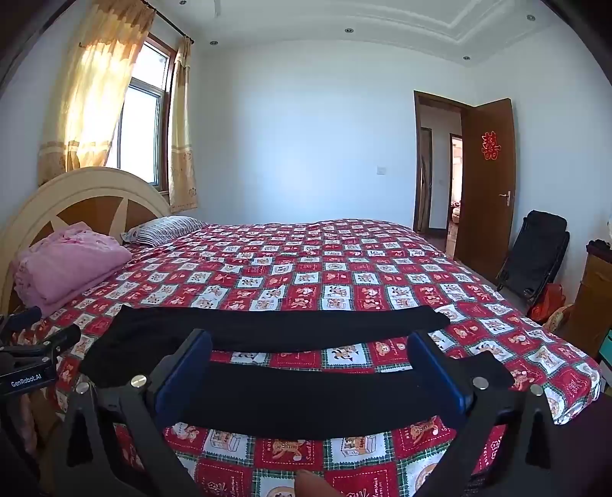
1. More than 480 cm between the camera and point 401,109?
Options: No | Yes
No
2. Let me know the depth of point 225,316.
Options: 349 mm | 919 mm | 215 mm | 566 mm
566 mm
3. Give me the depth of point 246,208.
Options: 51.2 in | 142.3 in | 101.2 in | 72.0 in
101.2 in
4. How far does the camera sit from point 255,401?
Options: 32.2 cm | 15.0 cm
32.2 cm
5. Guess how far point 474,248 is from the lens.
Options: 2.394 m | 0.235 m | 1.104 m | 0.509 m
2.394 m
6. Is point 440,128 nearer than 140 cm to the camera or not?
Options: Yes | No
No
